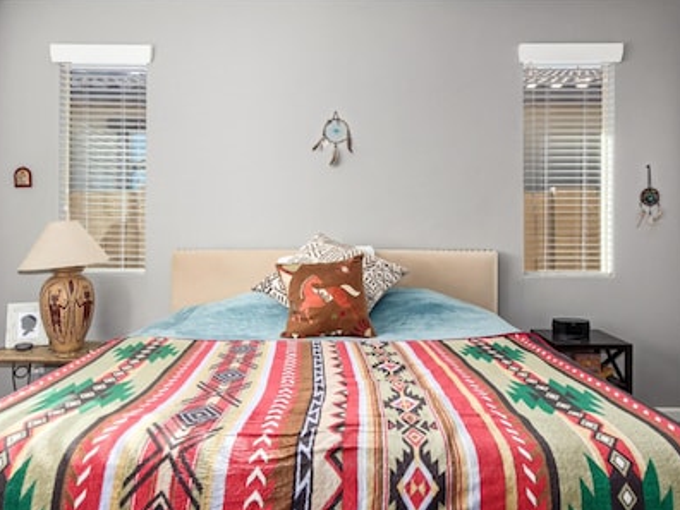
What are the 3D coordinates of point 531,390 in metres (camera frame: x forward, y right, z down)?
(1.72, 0.58, 0.41)

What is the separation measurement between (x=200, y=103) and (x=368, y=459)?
103 inches

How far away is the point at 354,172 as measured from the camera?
3.36 m

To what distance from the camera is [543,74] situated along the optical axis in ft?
11.0

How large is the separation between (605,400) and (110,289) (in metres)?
2.80

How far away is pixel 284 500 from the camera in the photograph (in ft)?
4.14

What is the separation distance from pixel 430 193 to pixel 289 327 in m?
1.34

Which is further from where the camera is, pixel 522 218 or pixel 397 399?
pixel 522 218

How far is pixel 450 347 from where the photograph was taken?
7.60 feet

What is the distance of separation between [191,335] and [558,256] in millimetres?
2238

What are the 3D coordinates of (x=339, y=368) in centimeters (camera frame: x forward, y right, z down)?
(198, 0, 39)

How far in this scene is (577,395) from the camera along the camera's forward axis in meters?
1.68

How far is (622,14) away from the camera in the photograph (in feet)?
10.8

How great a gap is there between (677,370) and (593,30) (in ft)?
6.90

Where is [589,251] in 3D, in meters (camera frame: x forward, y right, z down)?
(3.45, 1.52, -0.03)

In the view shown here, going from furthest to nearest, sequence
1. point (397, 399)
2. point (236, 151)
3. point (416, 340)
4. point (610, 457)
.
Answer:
point (236, 151)
point (416, 340)
point (397, 399)
point (610, 457)

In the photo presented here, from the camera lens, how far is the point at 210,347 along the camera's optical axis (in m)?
2.31

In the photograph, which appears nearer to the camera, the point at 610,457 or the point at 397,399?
the point at 610,457

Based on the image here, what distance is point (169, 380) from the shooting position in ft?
6.02

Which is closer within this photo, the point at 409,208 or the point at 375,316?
the point at 375,316

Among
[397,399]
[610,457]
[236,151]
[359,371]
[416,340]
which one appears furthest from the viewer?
[236,151]

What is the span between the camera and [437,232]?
3.38 meters

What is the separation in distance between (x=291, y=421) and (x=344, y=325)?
1082 millimetres
